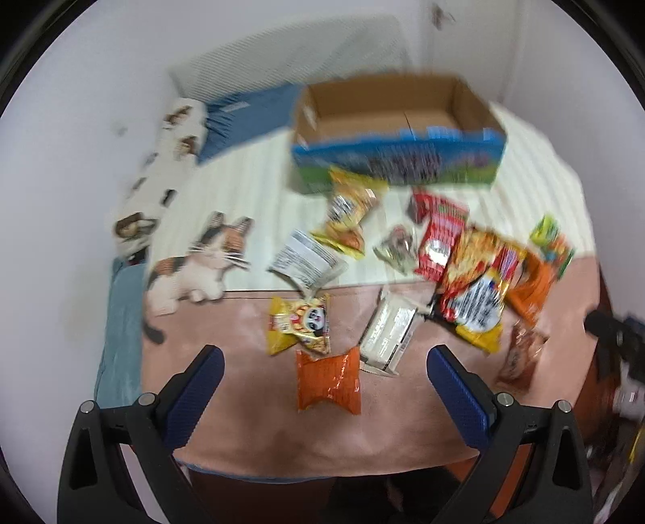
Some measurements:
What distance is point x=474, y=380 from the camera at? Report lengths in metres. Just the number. 0.077
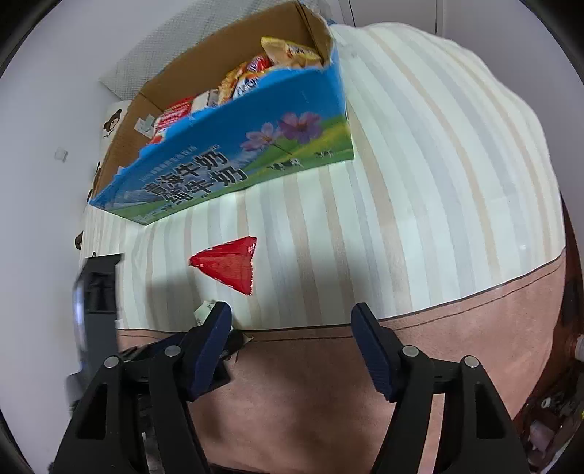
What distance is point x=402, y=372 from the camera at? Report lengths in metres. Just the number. 0.064
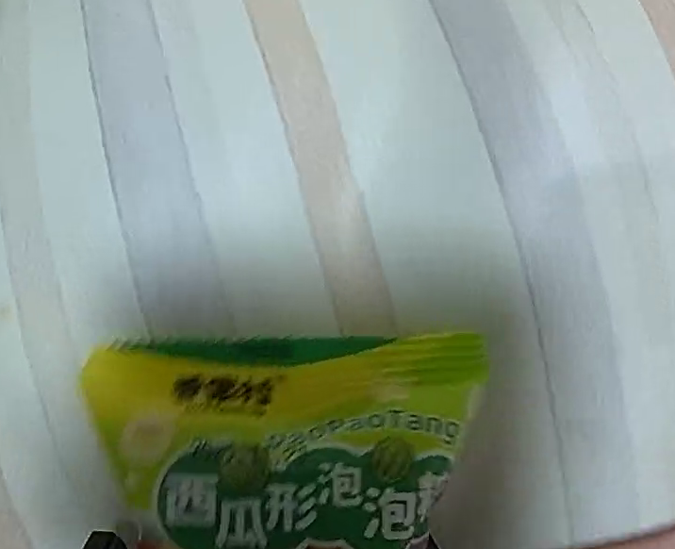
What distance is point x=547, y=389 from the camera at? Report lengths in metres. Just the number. 0.107
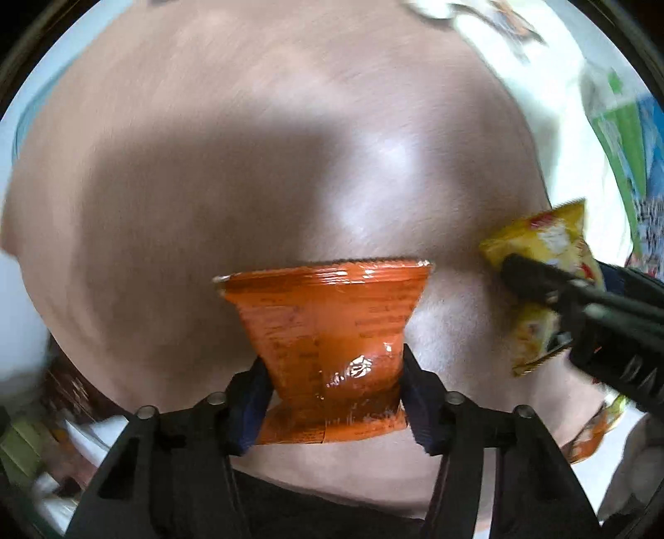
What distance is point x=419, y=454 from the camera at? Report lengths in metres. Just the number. 0.138
